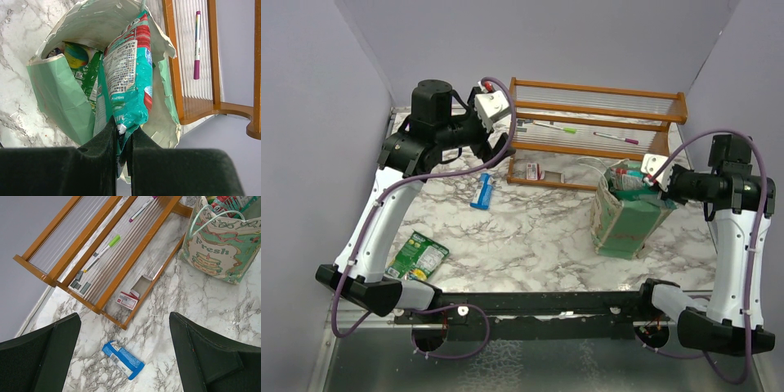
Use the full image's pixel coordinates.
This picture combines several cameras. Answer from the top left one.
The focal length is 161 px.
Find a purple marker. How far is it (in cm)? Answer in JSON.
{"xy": [197, 45], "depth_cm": 33.8}
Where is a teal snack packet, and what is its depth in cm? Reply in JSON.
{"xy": [126, 73], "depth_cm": 13.1}
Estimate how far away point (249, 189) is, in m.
0.387
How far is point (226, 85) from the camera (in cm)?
64.8
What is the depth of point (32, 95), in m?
0.353
